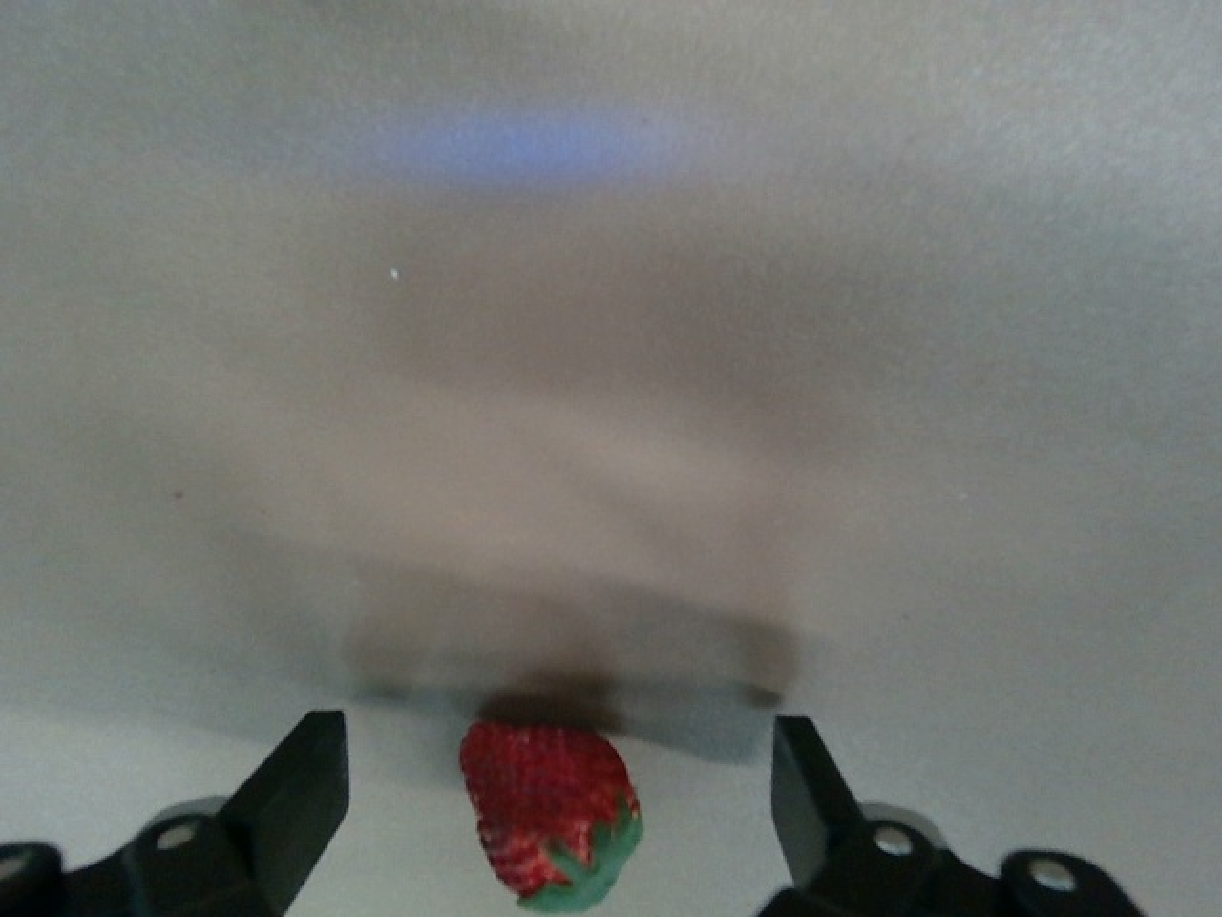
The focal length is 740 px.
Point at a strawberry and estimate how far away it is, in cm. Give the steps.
Position in the image: (554, 797)
Edge pixels: (478, 816), (638, 816)
Span in the image = 638 − 478 = 160 px
True span ≈ 3.0 cm
Depth = focal length × true span ÷ span in the image = 740 × 3.0 ÷ 160 = 13.9 cm
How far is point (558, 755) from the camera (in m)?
0.137
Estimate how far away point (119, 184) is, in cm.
10.6
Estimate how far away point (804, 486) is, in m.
0.127
